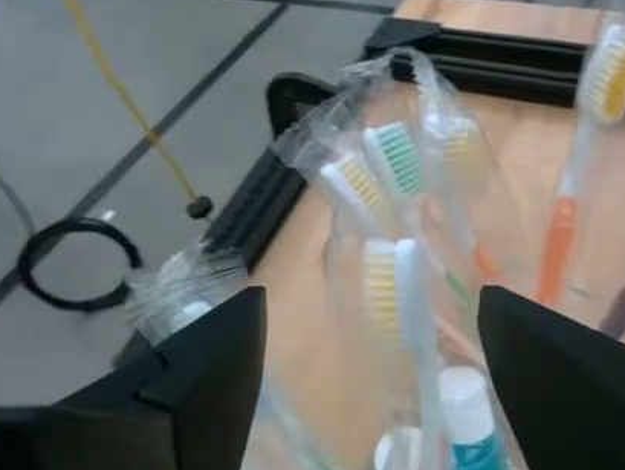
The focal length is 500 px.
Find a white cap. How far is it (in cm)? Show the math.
Position in the image: (465, 403)
Edges: (457, 366), (473, 442)
Span in pixels = sqrt((473 - 457)^2 + (442 - 366)^2) = 78 px
Real span: about 2.7 cm
Distance = focal length * real span / span in pixels = 500 * 2.7 / 78 = 17.3 cm
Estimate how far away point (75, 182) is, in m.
1.746
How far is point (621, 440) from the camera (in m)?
0.062
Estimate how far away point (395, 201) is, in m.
0.159
